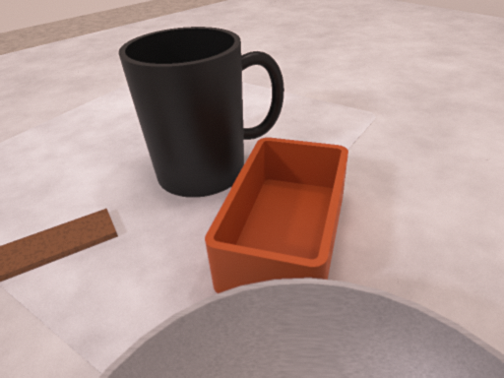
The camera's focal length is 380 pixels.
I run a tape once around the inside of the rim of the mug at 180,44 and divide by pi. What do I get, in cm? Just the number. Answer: 7.4
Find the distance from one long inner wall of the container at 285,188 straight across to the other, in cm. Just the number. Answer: 5.6
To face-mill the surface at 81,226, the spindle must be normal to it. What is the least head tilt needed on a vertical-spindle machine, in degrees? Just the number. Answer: 0
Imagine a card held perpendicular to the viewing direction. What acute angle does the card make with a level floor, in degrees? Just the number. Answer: 52
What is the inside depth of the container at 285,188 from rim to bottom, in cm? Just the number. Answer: 3.6
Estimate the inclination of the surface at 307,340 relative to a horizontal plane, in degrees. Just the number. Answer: 46
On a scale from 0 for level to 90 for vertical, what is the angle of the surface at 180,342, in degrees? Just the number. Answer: 59
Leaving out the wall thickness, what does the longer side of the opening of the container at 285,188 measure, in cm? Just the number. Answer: 10.5
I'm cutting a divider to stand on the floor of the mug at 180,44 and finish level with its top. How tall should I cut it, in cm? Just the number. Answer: 9.9
